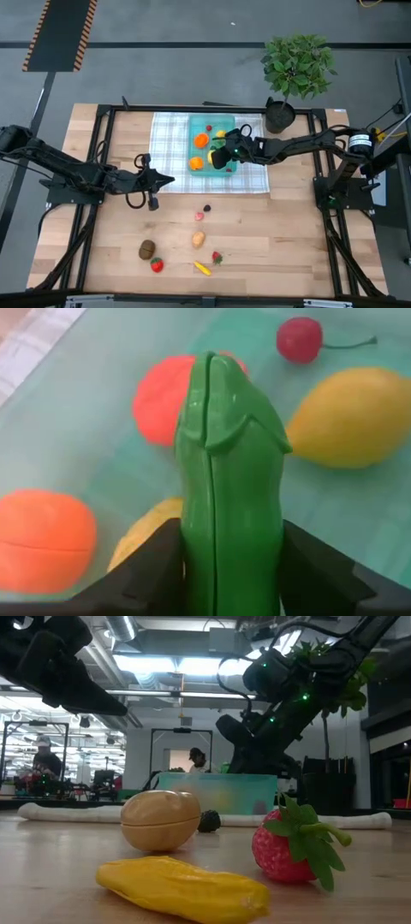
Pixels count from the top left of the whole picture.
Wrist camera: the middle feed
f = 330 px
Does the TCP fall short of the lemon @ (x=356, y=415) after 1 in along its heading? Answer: yep
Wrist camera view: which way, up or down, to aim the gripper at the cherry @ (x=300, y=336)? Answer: up
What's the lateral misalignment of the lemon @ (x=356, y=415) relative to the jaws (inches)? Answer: 2.2 in to the right
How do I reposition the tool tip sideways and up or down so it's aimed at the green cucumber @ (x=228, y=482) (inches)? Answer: 0.2 in to the left / 1.0 in up
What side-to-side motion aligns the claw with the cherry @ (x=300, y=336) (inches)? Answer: 1.7 in to the right
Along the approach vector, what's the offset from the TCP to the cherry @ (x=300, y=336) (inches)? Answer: around 3.9 in
